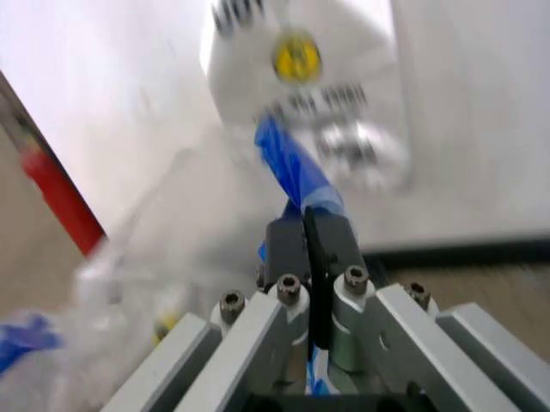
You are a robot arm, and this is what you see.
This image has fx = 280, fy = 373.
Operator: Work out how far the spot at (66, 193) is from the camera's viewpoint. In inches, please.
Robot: 34.8 inches.
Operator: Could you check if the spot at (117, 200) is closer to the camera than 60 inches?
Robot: Yes.
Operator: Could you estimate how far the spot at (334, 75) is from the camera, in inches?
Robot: 15.5 inches.
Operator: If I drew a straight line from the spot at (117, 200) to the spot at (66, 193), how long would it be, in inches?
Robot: 8.7 inches.
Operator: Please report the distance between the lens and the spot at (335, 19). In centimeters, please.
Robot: 34.9 centimeters.
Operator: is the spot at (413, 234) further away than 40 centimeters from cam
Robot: Yes.
